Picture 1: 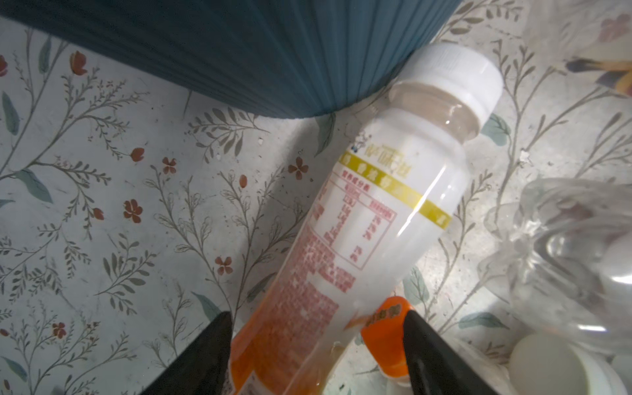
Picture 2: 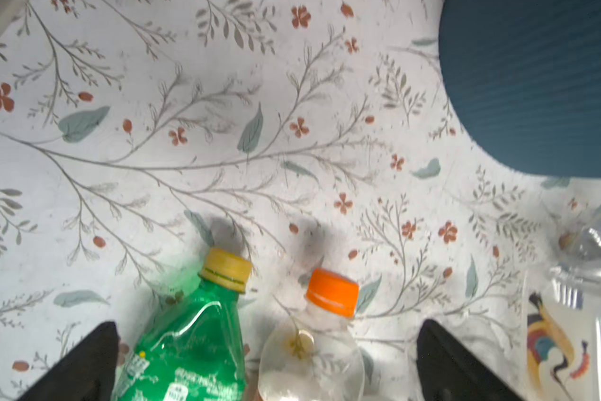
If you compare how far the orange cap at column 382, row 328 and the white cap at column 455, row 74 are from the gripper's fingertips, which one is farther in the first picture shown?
the white cap
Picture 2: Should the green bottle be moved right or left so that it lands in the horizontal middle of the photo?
right
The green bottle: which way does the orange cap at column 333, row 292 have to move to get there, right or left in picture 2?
left
